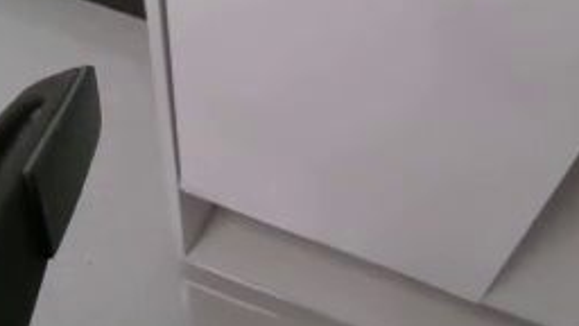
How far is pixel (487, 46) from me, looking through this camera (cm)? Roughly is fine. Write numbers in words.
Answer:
thirty-eight centimetres
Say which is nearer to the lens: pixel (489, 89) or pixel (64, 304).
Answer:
pixel (489, 89)
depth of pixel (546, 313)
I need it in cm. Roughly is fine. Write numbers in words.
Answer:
fifty-eight centimetres
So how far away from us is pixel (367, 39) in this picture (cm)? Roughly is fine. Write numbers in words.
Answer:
forty-one centimetres
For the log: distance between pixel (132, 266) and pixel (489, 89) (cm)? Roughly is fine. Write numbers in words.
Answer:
forty-five centimetres
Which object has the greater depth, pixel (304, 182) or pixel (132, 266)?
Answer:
pixel (132, 266)
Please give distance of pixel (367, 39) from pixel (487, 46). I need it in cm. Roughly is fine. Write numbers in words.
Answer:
seven centimetres
